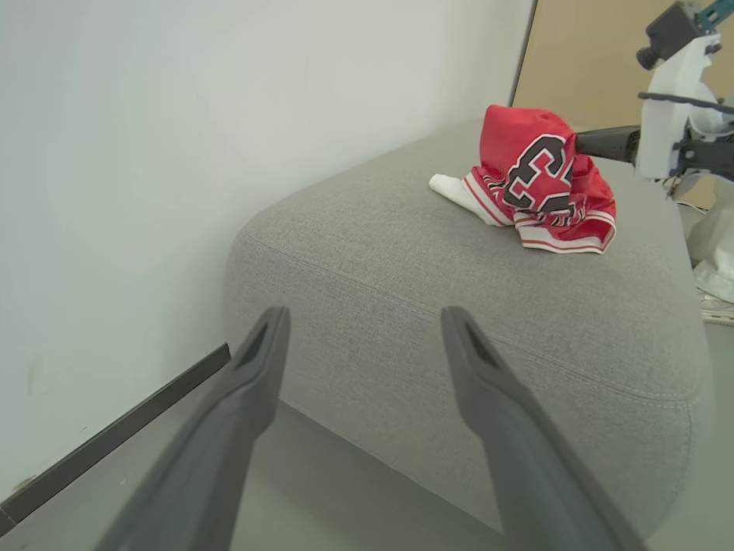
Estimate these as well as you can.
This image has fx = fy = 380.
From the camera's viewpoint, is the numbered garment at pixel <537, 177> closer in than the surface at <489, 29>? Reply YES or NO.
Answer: YES
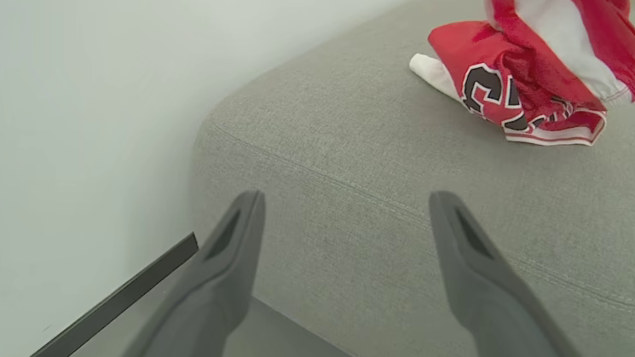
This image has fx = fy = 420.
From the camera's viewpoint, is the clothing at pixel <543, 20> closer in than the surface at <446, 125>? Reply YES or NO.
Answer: YES
